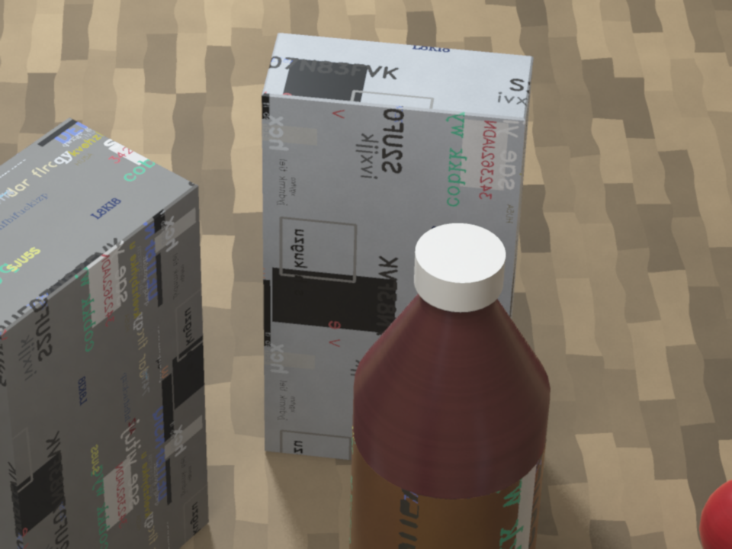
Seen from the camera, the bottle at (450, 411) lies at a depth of 32.7 inches.
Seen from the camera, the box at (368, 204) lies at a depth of 36.9 inches.
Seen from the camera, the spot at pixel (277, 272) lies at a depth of 38.0 inches.
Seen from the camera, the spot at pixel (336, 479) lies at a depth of 40.3 inches.
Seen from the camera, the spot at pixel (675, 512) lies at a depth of 39.9 inches.
